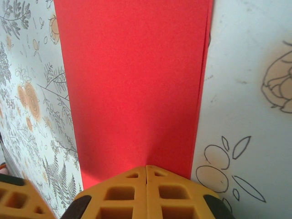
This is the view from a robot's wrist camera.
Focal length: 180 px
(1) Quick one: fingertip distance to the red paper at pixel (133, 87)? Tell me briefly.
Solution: Approximately 2 inches.
